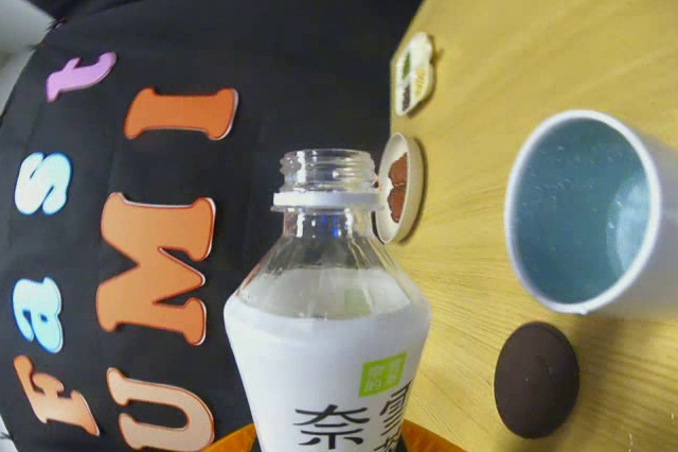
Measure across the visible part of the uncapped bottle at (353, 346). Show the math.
True span ≈ 5.3 cm
Opposite edges: (240, 375), (430, 328)
Span in pixels = √((430 - 240)² + (375 - 328)²) = 196 px
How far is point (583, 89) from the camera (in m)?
0.16
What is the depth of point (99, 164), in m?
0.64
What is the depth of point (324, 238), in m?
0.09
